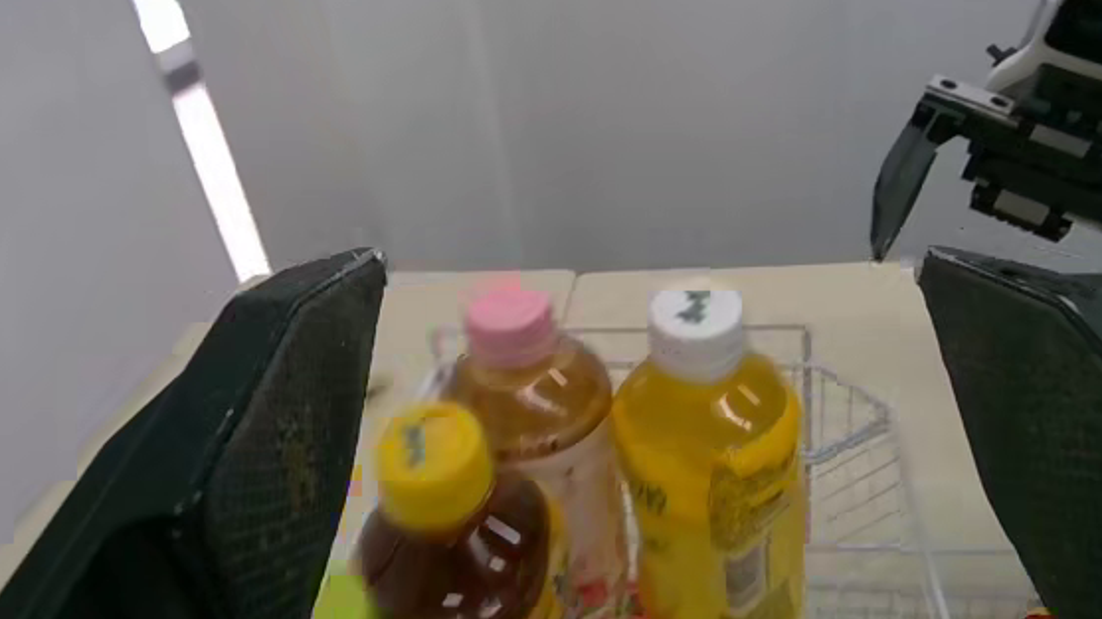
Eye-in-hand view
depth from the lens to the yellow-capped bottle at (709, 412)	23.8cm
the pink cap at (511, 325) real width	2.9cm
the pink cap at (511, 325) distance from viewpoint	25.1cm
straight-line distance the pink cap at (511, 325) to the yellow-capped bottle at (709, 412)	6.8cm
